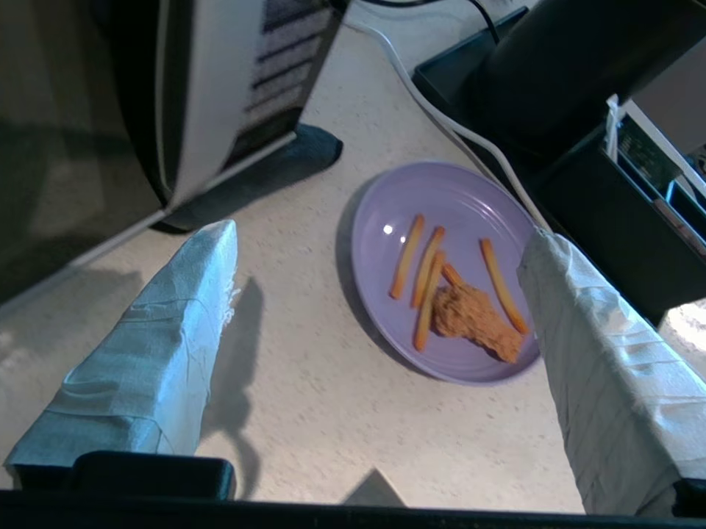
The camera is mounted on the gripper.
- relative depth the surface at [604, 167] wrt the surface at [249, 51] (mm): 222
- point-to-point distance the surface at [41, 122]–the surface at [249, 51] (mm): 87
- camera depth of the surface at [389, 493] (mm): 329
